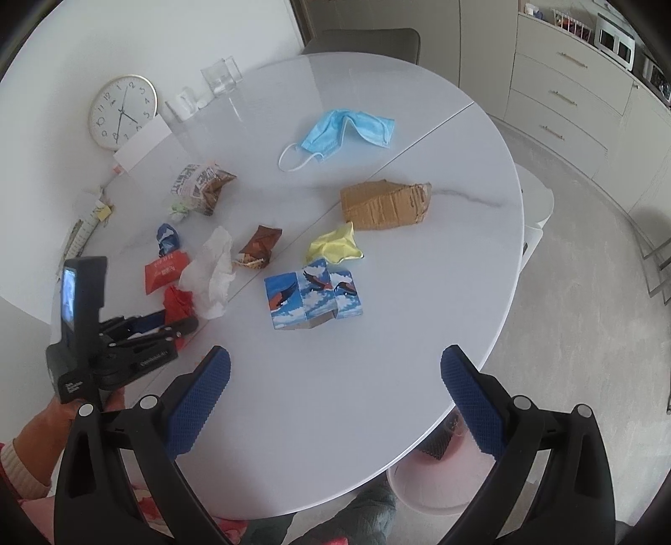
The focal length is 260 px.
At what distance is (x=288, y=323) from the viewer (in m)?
0.216

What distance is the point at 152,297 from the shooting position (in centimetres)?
31.2

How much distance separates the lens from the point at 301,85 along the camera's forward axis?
1.695ft

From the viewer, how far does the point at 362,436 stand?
19.6cm

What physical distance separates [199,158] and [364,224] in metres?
0.413

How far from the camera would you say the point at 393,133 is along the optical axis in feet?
1.168

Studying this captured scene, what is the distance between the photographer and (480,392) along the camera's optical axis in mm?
71

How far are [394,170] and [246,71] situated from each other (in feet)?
2.737

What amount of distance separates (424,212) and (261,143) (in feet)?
1.085

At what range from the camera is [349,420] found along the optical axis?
20.4cm

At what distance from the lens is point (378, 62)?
0.522m

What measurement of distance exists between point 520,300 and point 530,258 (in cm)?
23.2

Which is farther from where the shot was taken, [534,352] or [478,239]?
[534,352]

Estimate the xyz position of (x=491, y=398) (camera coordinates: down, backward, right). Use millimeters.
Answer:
(41, -66, 51)

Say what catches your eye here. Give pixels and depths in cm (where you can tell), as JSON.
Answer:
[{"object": "pink-white bin", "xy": [436, 482], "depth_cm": 39.2}, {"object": "wall clock", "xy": [122, 113]}, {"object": "white round table", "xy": [378, 356], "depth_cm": 22.5}, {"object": "white card", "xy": [143, 143], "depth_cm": 54.0}, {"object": "red paper", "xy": [178, 304], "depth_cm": 23.7}, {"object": "snack bag", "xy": [201, 187], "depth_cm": 34.0}]

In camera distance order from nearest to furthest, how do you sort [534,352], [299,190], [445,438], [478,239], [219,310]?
[478,239] < [219,310] < [299,190] < [445,438] < [534,352]

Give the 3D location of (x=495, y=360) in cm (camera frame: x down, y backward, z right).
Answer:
(32.5, -81.0, 61.5)

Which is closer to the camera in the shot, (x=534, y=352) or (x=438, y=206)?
(x=438, y=206)
